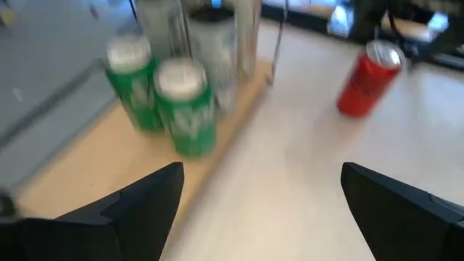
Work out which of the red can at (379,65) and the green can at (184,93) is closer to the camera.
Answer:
the green can
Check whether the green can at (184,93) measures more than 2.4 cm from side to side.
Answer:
yes
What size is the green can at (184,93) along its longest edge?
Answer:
~12.6 cm
